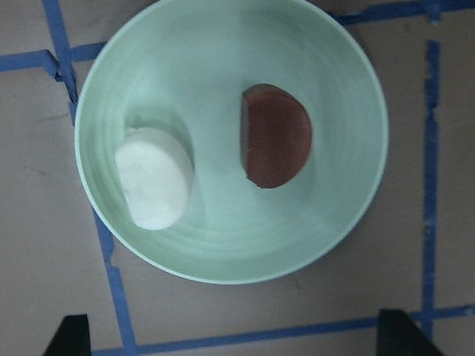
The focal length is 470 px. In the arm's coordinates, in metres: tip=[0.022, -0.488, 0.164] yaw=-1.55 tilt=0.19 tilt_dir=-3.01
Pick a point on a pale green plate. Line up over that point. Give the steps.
Pale green plate: pixel (176, 69)
Going straight down, the gripper lands at: (207, 167)
Error right in the image: about -0.019 m
Error up in the image: about 0.067 m
Image right, in the arm's axes = (cos(yaw), sin(yaw)) = (cos(-1.55), sin(-1.55)) = (0.021, -1.000)
Image up, in the arm's axes = (-sin(yaw), cos(yaw)) = (1.000, 0.021)
Move = error right * image right + error up * image up = -0.019 * (0.021, -1.000) + 0.067 * (1.000, 0.021) = (0.067, 0.020) m
Goal = tip + move = (0.022, -0.488) + (0.067, 0.020) = (0.089, -0.468) m
Distance to move = sqrt(0.067^2 + 0.020^2) = 0.070 m
Lined up before the move (within 0.02 m)? 0.070 >= 0.02, so no
